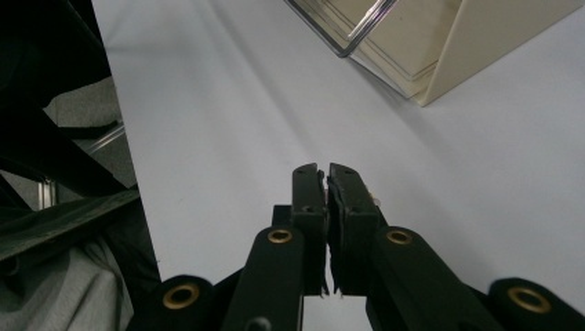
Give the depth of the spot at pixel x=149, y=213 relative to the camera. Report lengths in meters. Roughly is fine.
Approximately 0.24 m.
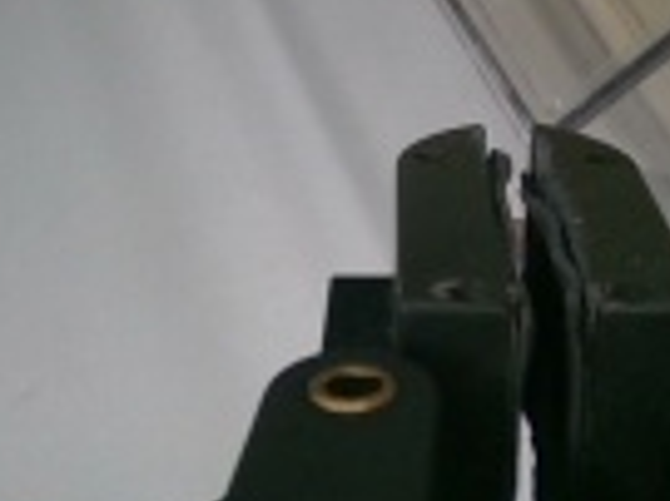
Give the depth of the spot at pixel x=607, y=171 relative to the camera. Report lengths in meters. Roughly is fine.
Approximately 0.10 m.
